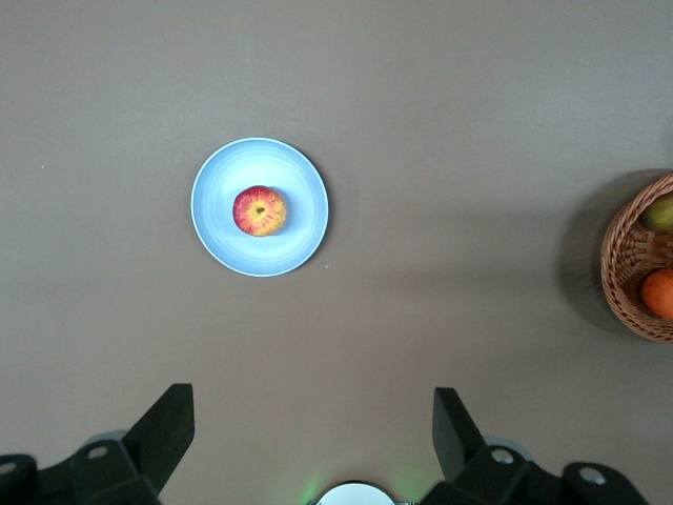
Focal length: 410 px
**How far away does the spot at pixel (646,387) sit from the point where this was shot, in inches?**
25 inches

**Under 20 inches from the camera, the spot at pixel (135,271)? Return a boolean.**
false

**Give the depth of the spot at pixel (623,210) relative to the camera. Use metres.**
0.54 metres

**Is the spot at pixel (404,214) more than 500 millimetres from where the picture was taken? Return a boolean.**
true

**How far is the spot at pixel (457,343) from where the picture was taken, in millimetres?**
639 millimetres

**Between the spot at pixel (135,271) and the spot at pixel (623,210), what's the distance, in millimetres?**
717 millimetres

